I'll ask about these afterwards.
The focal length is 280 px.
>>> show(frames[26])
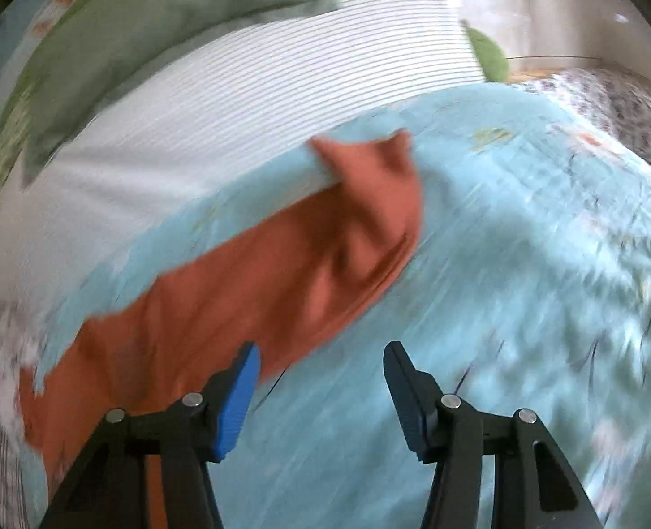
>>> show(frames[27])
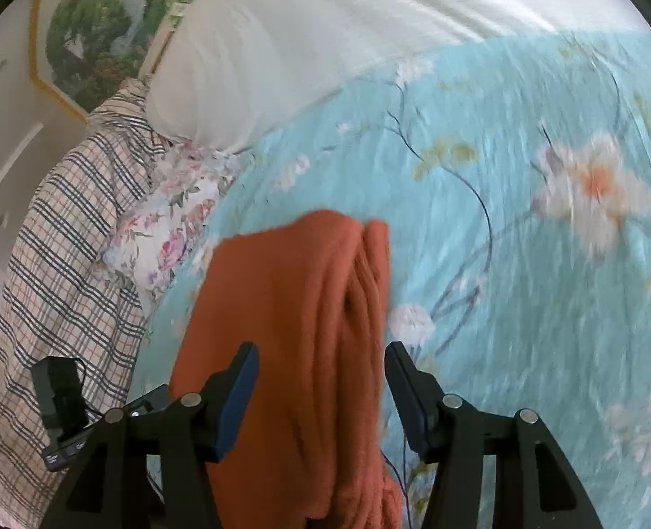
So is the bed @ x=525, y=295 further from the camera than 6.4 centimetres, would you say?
yes

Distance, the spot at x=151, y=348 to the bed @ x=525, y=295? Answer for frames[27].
59.8 centimetres

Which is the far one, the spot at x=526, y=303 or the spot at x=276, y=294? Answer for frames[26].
the spot at x=276, y=294

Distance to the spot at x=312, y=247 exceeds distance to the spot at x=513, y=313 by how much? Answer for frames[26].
10.5 centimetres

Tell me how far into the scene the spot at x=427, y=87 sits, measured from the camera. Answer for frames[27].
27.6 centimetres

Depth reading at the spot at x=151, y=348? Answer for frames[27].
46.3 centimetres

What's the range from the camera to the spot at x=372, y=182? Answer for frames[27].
27.6 centimetres

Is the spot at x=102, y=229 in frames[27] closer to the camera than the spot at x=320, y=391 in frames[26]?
no

